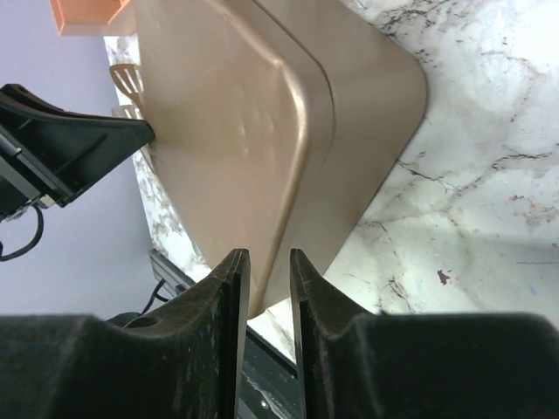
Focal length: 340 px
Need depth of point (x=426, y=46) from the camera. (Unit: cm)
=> 14.6 centimeters
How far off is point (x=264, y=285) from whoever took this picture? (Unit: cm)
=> 18.5 centimeters
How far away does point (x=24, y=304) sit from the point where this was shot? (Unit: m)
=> 0.657 meters
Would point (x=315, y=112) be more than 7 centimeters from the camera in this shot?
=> yes
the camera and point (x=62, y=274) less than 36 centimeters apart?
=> no
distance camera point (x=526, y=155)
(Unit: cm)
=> 12.6 centimeters
